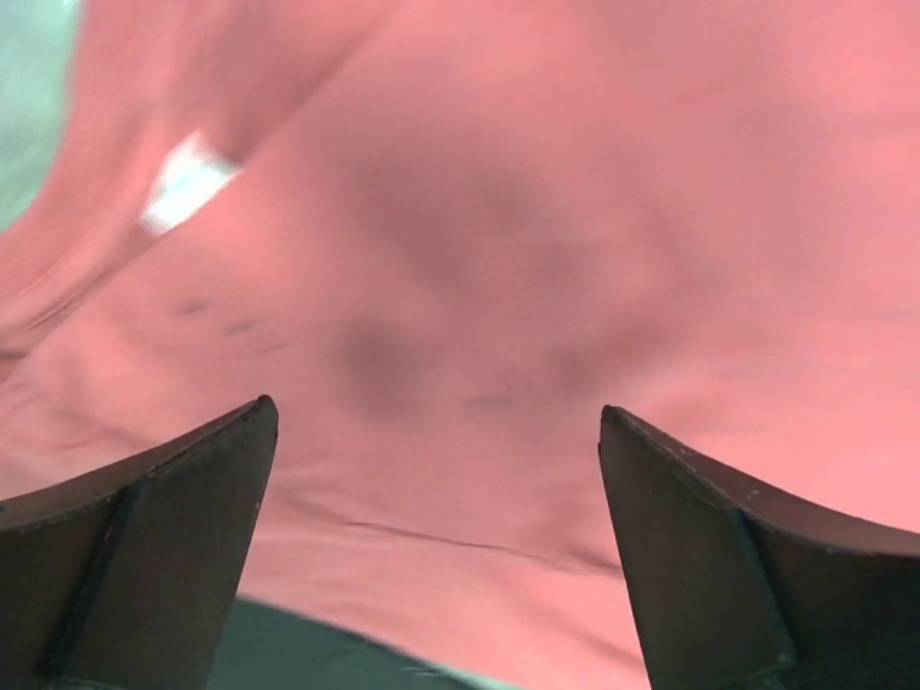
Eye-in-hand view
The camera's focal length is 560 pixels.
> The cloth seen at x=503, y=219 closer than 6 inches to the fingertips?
yep
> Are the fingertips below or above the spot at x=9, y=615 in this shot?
above
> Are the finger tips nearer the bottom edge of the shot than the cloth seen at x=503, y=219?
yep
